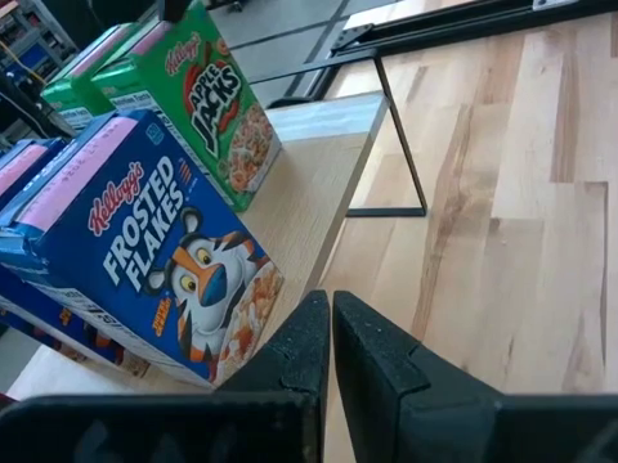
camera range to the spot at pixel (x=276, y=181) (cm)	31
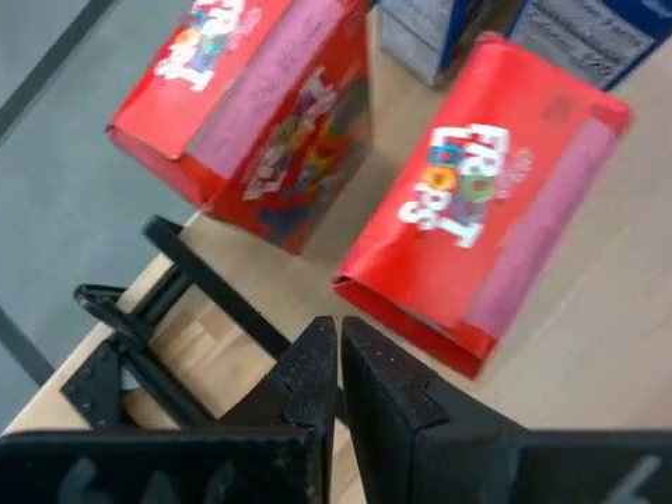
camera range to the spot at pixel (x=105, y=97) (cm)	133
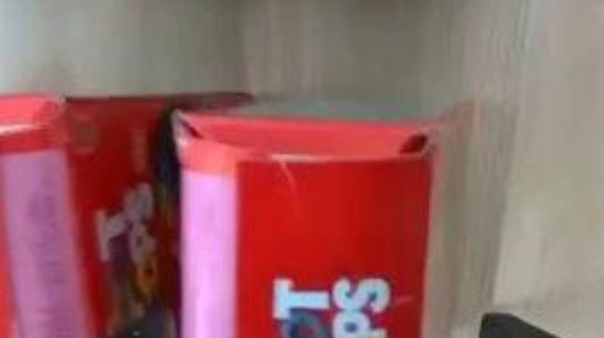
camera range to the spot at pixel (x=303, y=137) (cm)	11
